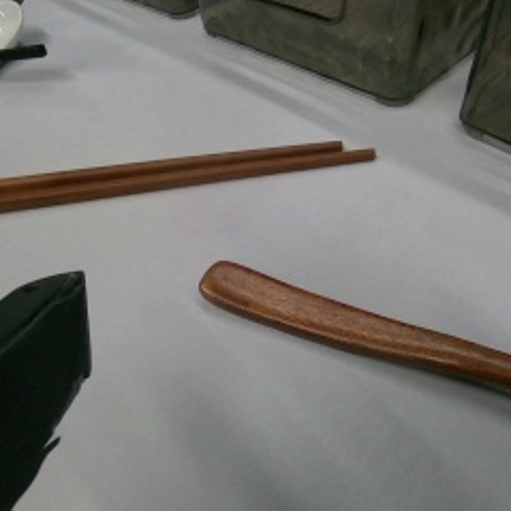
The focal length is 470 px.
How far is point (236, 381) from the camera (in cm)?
13.9
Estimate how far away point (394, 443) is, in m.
0.122
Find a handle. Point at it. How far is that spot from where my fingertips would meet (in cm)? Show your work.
Where the fingertips would meet: at (290, 281), depth ~ 11.2 cm
Handle: at (255, 296), depth ~ 15.1 cm
Forward = object depth - fingertip depth = 15.1 - 11.2 = 3.9 cm
Right of the fingertips ~ -0.8 cm
Down from the fingertips ~ 0.7 cm
Total distance = sqrt(forward**2 + right**2 + down**2) = sqrt(3.9**2 + (-0.8)**2 + 0.7**2) = 4.0 cm
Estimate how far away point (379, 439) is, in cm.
12.3
